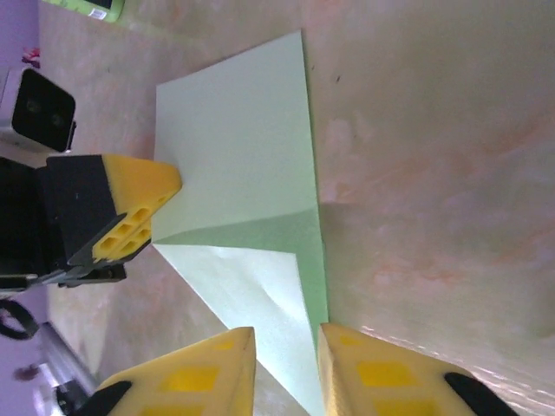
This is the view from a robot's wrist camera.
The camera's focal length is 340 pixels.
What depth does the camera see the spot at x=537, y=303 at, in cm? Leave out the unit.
10.4
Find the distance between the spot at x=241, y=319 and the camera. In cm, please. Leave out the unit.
18.8
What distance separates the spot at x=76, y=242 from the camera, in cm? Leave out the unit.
16.8
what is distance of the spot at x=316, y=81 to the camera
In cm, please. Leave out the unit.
16.0
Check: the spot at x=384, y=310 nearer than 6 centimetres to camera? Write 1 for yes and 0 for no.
0
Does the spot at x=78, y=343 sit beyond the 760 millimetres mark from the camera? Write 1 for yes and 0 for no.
0
